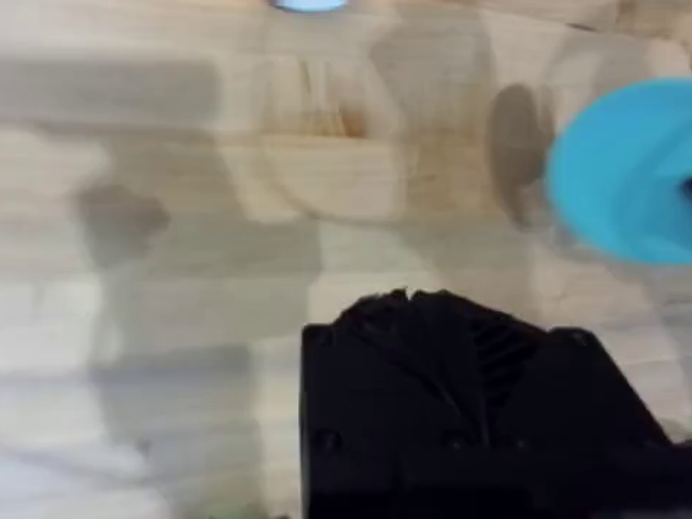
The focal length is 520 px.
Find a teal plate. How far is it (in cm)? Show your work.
Position in the image: (646, 165)
Opposite edges: (648, 81), (648, 263)
Apparent span = 263 - 81 = 182 px
True span ~ 11.1 cm
Distance from the camera = focal length * true span / apparent span = 520 * 11.1 / 182 = 31.7 cm
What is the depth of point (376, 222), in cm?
36.2
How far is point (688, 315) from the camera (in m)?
0.507
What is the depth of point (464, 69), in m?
0.361
